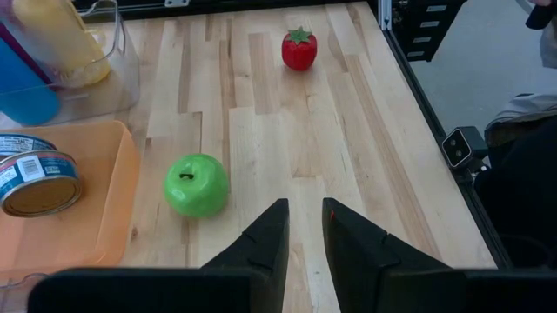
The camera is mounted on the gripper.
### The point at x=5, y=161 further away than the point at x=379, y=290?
yes

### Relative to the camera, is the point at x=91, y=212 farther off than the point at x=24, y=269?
yes

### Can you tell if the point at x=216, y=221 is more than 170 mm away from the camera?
yes

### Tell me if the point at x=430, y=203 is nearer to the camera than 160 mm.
no

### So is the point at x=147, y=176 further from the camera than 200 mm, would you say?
yes

